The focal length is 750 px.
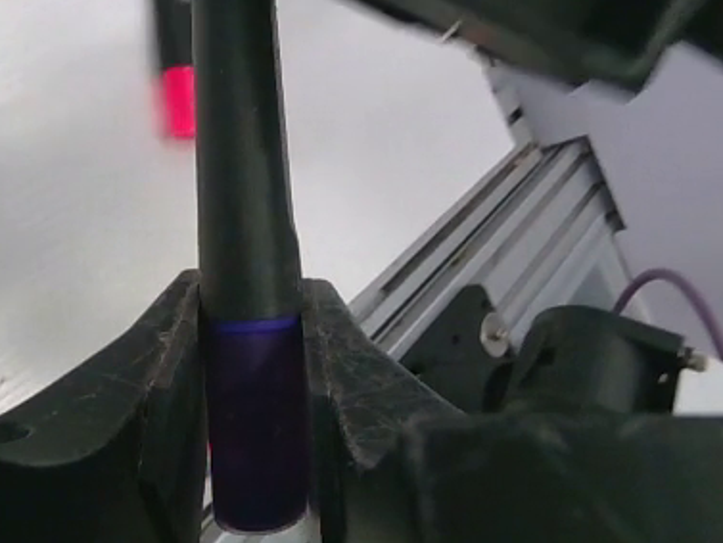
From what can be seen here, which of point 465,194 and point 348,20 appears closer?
point 348,20

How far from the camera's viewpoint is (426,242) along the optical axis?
49.4 cm

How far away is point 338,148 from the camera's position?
438 millimetres

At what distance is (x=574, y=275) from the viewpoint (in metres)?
0.616

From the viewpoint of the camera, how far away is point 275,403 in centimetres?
11.8

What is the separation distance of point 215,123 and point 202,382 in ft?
0.140

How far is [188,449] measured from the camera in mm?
116

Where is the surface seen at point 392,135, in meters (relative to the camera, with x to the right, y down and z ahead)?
(0.019, -0.087, 0.475)

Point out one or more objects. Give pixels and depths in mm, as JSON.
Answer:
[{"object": "purple cap", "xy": [254, 413], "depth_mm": 117}]

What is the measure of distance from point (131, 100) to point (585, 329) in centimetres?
23.9

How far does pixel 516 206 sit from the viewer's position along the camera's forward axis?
573mm

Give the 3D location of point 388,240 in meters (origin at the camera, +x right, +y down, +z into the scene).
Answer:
(0.016, -0.019, 0.463)

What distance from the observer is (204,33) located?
0.113 metres

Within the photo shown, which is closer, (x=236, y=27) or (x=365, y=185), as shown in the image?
(x=236, y=27)

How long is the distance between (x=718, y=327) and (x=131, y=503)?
26.31 inches

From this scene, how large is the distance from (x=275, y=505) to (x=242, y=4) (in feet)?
0.257

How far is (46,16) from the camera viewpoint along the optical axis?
30.9 cm

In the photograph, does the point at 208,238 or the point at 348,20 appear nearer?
the point at 208,238
